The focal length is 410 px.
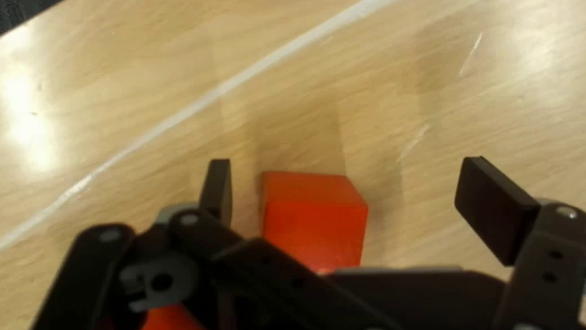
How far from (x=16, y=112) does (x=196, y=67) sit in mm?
75

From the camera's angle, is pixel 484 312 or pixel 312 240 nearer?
pixel 484 312

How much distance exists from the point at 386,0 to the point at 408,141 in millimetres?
59

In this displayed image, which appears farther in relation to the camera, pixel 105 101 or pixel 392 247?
pixel 392 247

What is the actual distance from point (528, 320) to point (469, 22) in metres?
0.133

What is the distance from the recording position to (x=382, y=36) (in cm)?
16.7

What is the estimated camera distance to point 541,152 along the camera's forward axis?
0.609ft

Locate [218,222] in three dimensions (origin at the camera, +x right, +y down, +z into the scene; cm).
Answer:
(-2.0, 1.5, 11.1)

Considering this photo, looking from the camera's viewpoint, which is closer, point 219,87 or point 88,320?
point 88,320

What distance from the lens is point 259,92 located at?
169 millimetres

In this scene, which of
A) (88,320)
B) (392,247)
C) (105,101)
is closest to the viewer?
(88,320)

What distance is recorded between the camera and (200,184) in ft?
0.580

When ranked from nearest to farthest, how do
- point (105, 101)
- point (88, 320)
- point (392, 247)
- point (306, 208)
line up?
point (88, 320) < point (306, 208) < point (105, 101) < point (392, 247)

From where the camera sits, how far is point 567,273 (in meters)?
0.087

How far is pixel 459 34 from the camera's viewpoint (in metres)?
0.170

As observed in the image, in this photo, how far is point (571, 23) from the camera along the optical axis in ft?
0.565

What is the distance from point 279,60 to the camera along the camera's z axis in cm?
16.6

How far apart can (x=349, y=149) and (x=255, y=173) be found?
1.63 inches

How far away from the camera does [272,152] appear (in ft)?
0.577

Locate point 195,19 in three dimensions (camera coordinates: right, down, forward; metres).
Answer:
(-0.038, -0.057, 0.160)

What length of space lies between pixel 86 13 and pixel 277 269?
0.429ft

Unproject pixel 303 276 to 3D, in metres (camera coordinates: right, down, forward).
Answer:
(0.002, 0.023, 0.084)

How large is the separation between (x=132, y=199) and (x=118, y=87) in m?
0.048
